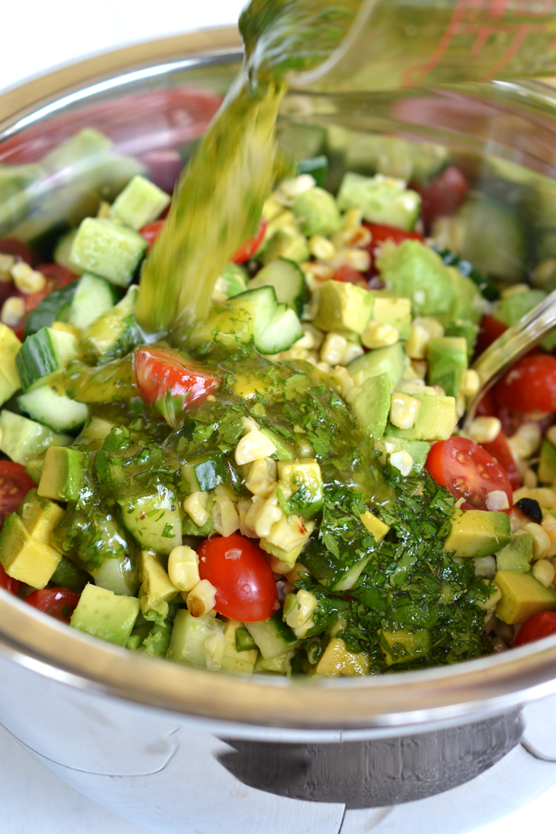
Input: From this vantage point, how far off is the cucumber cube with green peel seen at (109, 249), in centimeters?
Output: 34.0 cm
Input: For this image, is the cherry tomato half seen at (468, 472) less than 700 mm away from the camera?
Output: yes
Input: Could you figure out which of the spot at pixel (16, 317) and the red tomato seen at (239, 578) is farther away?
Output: the spot at pixel (16, 317)
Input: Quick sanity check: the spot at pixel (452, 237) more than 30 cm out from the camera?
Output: yes
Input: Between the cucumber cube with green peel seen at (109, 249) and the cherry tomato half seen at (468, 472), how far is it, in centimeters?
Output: 12.8 cm
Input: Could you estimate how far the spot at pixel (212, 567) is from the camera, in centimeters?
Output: 28.0 cm
